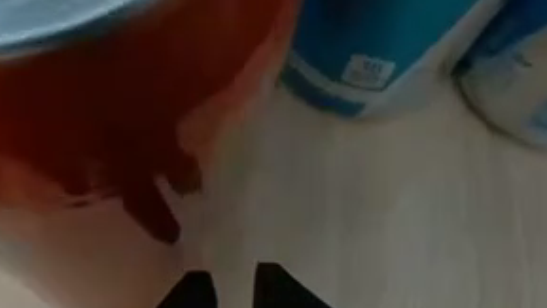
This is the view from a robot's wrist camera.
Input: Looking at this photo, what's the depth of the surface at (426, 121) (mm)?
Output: 191mm
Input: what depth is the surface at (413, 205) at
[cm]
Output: 18.0cm
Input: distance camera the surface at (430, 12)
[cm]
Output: 13.8cm
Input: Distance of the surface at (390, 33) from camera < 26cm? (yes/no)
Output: Yes
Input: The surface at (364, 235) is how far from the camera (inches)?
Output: 6.9in
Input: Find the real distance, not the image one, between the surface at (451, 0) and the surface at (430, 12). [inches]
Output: 0.2in
